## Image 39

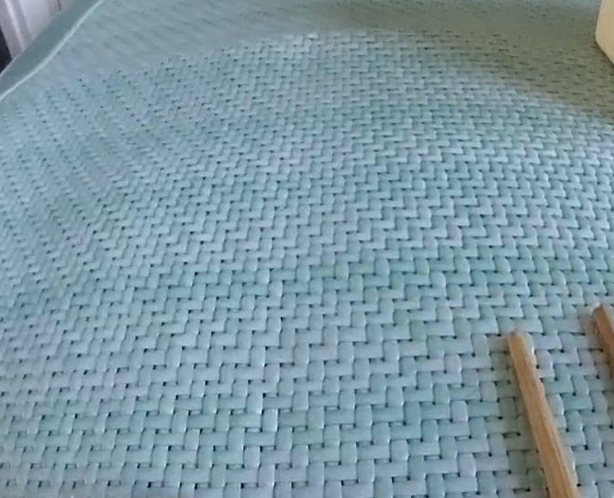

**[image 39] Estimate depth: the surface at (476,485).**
11.2 centimeters.

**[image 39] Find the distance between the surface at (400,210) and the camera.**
17.8 centimeters.

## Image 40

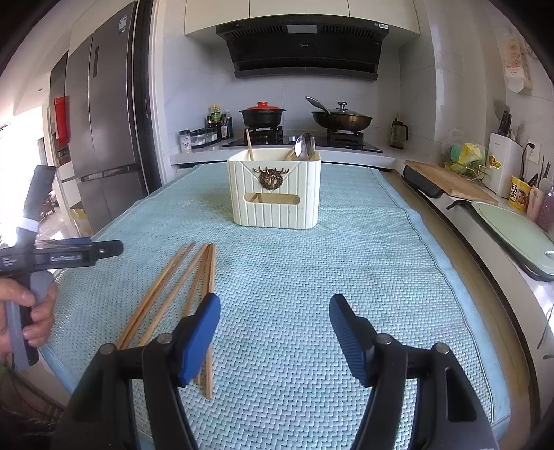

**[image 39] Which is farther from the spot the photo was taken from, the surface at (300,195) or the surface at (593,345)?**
The surface at (300,195).

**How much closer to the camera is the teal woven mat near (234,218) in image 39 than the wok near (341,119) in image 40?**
65.6 centimeters.

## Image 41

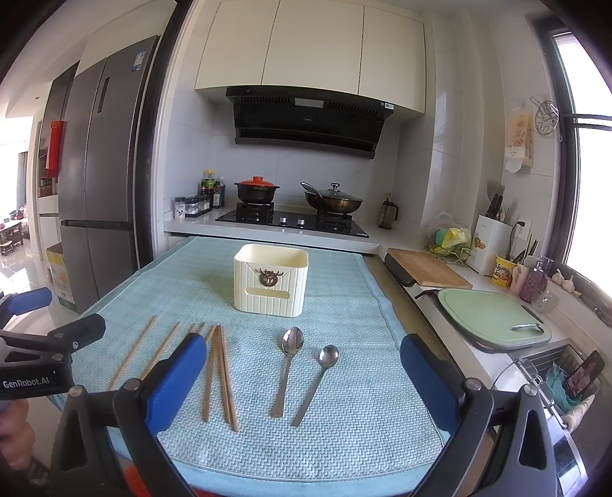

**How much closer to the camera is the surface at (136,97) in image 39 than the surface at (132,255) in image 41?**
71.8 centimeters.

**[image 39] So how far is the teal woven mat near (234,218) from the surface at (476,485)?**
11.4 centimeters.

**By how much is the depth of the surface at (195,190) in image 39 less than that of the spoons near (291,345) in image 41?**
21.8 centimeters.

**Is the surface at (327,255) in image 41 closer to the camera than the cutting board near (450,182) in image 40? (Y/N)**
N.

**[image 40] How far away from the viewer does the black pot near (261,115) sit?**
95.0 centimeters.

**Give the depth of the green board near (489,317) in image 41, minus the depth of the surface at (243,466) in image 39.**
31.7 centimeters.

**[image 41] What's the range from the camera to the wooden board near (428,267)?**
72.0 centimeters.

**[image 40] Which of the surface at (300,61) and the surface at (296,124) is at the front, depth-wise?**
The surface at (300,61).

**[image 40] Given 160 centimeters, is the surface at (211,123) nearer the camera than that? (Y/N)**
Y.

